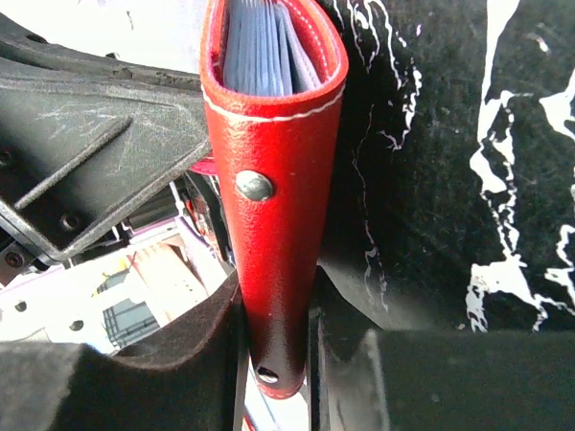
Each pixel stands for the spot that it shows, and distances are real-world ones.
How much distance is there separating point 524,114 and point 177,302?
2.385 feet

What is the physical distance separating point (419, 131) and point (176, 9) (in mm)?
171

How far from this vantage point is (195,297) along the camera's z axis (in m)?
0.732

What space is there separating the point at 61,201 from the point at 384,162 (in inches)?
4.62

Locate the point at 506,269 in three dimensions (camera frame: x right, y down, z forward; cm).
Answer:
(4.0, 1.0, 7.4)

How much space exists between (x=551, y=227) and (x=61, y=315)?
1.272 metres

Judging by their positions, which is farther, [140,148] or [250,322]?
[140,148]

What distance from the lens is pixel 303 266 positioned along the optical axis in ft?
0.306

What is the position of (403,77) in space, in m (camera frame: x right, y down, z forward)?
(0.023, -0.027, 0.080)

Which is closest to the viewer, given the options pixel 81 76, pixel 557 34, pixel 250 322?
pixel 557 34

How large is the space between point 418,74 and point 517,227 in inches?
1.28

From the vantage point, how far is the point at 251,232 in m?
0.083

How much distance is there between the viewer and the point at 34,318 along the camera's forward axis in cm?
96.0

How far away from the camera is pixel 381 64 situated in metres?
0.084

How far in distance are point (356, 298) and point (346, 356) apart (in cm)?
8.0

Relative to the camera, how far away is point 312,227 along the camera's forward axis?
86 millimetres

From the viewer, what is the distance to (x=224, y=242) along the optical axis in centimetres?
35.4

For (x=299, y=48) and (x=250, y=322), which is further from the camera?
(x=250, y=322)

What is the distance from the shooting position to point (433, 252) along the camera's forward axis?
0.092 m

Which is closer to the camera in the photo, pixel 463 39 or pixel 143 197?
pixel 463 39

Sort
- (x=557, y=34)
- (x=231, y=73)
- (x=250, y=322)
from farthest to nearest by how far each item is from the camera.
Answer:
1. (x=250, y=322)
2. (x=231, y=73)
3. (x=557, y=34)

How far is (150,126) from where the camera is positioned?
5.39 inches

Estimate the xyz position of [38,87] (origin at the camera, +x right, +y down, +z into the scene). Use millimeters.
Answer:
(-75, -39, 128)
